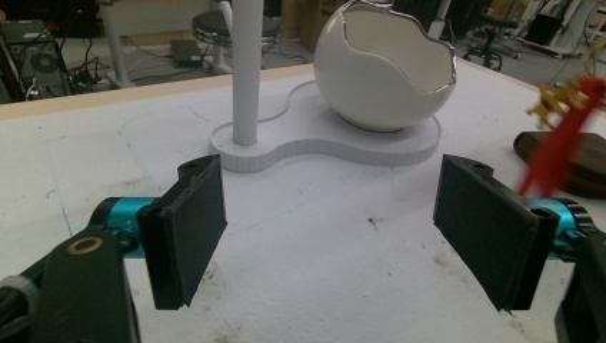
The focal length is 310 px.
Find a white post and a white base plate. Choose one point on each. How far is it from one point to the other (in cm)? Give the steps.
White post: at (246, 105), depth ~ 23.7 cm
White base plate: at (310, 130), depth ~ 29.1 cm
Difference in the image plane ~ 5.2 cm
Depth difference = 29.1 - 23.7 = 5.4 cm
Total distance = sqrt(difference in the image plane**2 + depth difference**2) = sqrt(5.2**2 + 5.4**2) = 7.5 cm
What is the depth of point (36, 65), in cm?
121.3
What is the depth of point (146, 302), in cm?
15.8
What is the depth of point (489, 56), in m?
2.768
